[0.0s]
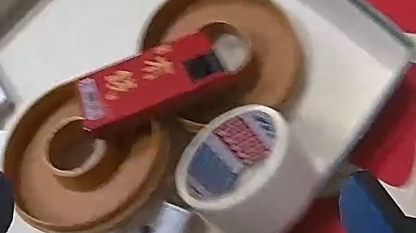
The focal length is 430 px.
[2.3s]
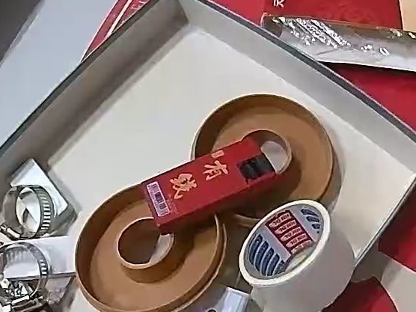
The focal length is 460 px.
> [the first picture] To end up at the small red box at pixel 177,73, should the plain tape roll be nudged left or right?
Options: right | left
left
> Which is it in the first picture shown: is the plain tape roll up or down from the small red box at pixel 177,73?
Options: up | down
down
